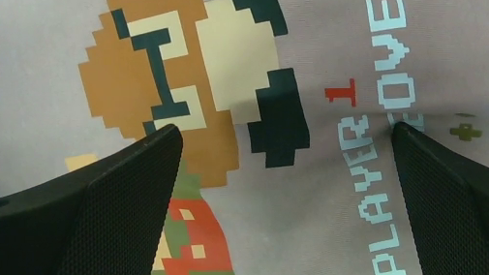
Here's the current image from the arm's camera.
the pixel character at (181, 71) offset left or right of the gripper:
Left 4.6 cm
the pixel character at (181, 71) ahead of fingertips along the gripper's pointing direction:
3.2 cm
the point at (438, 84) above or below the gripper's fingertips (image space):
Above
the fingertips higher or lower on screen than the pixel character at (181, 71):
Lower
